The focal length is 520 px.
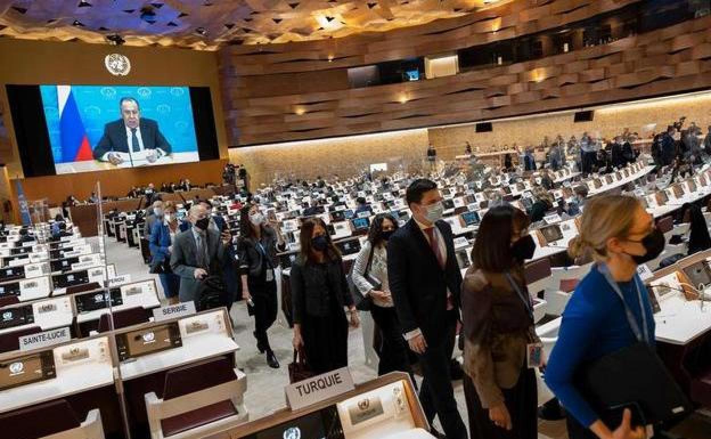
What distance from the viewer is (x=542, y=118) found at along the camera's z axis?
25641 mm

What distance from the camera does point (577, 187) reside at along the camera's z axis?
8.94 metres

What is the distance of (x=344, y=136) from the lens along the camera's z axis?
92.4 ft

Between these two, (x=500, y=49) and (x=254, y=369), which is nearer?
(x=254, y=369)

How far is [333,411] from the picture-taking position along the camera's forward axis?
2123 millimetres

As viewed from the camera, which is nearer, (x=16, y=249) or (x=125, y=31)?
(x=16, y=249)

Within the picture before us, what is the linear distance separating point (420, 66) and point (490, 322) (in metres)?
27.5

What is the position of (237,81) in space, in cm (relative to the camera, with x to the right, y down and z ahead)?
(-608, -711, 2689)

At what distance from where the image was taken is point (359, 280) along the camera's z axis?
12.1ft

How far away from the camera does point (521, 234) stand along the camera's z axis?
7.11 ft

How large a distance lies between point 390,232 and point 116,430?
8.16 ft

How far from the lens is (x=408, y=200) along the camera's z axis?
9.44 ft

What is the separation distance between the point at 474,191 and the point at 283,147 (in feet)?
55.2

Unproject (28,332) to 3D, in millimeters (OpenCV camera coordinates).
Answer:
(-2640, 914, 4203)

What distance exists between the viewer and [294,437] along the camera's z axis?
2.01 metres

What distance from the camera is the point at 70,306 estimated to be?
5141 mm

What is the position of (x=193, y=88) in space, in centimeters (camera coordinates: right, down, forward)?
(-821, -665, 2645)

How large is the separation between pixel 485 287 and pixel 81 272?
613cm

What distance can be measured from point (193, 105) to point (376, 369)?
79.8 feet

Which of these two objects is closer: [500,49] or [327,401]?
[327,401]

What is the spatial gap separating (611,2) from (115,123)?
840 inches

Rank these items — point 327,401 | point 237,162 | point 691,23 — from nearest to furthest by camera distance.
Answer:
point 327,401 → point 691,23 → point 237,162

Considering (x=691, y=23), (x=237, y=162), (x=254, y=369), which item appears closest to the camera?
(x=254, y=369)
